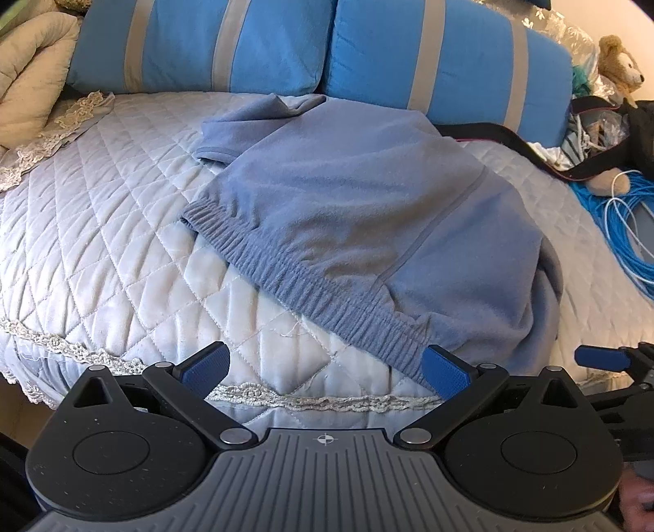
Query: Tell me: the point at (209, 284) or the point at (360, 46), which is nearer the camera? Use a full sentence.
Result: Between the point at (360, 46) and the point at (209, 284), the nearer to the camera turns out to be the point at (209, 284).
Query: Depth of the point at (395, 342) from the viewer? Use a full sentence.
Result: The estimated depth of the point at (395, 342) from the camera is 202mm.
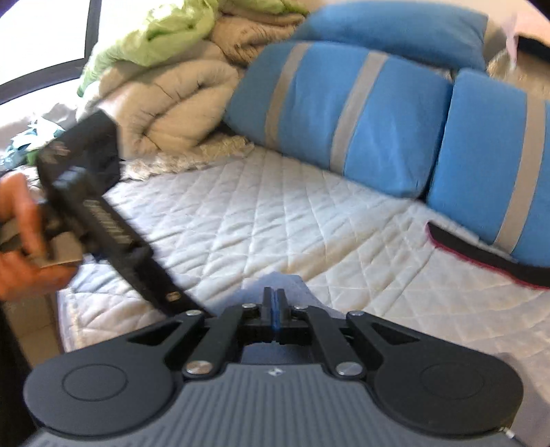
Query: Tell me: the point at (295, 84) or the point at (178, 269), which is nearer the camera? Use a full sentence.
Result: Between the point at (178, 269) and the point at (295, 84), the nearer to the camera turns out to be the point at (178, 269).
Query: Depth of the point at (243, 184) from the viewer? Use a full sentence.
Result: The estimated depth of the point at (243, 184) from the camera is 490mm.
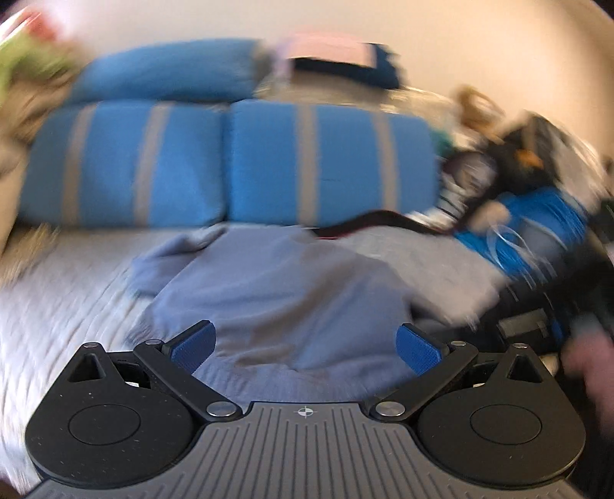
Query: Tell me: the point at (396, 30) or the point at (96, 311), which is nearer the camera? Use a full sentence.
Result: Between the point at (96, 311) and the point at (396, 30), the nearer to the camera turns out to be the point at (96, 311).
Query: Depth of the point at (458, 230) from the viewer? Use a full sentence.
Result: The estimated depth of the point at (458, 230) from the camera is 700mm.
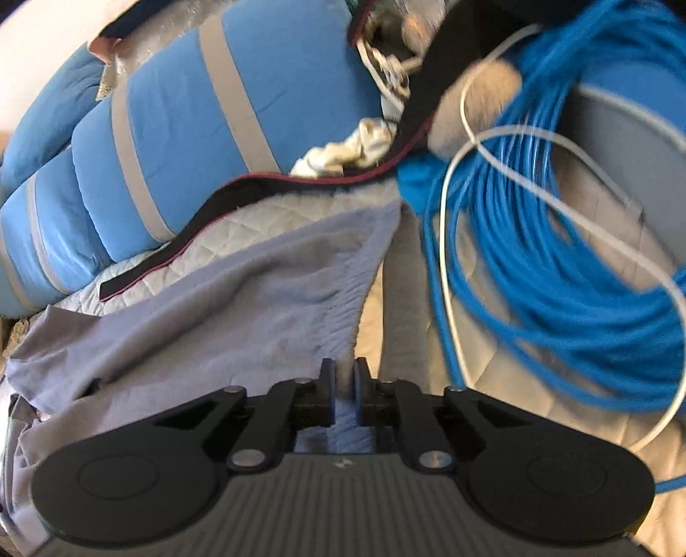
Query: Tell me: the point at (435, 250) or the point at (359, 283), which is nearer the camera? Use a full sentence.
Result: Between the point at (359, 283) and the point at (435, 250), the nearer to the camera turns out to be the point at (359, 283).
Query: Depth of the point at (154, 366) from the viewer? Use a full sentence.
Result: The estimated depth of the point at (154, 366) from the camera is 230mm.
